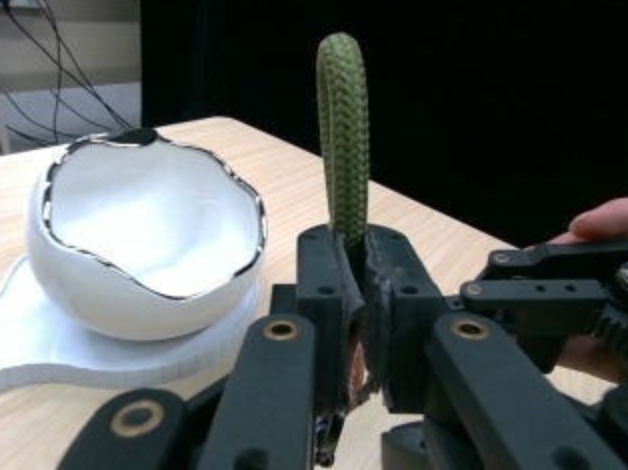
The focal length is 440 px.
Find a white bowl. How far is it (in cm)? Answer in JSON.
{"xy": [147, 227], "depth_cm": 29.9}
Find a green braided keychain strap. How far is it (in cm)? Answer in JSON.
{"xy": [341, 79], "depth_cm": 9.2}
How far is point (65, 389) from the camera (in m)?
0.242
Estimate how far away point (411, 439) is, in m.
0.119
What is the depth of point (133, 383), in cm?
24.8
